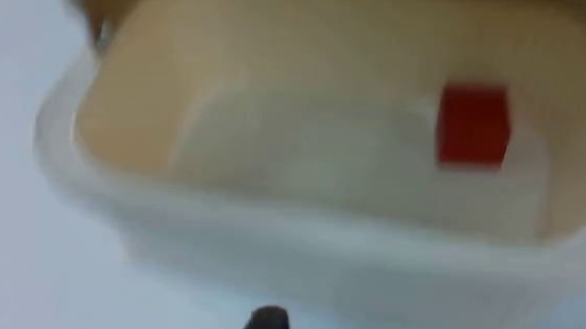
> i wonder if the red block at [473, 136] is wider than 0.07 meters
No
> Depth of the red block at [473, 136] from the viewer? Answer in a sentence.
The z-distance from the camera to the red block at [473, 136] is 0.474 meters.
